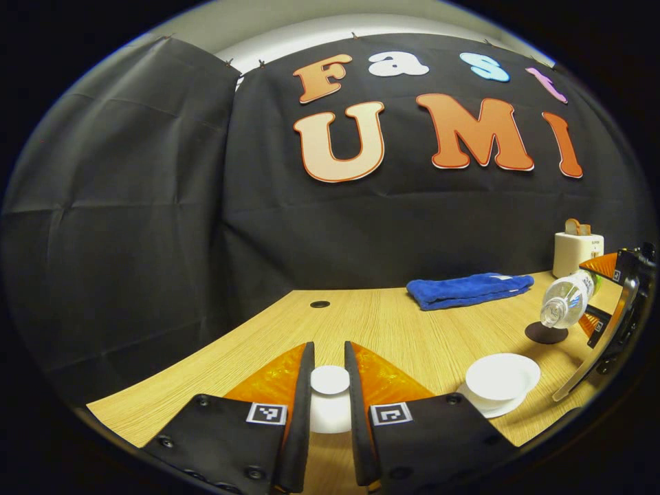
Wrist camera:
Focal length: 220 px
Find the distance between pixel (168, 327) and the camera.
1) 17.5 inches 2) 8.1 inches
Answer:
1
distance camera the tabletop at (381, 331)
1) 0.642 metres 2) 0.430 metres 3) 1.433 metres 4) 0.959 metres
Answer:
2
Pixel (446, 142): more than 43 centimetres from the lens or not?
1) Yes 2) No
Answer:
1
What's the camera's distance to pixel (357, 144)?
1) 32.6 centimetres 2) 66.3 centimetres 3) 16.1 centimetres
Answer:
2
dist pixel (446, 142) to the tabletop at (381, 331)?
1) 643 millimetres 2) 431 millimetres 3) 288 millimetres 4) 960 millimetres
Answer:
1
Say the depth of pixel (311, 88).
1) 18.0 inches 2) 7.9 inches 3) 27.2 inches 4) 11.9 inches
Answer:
3
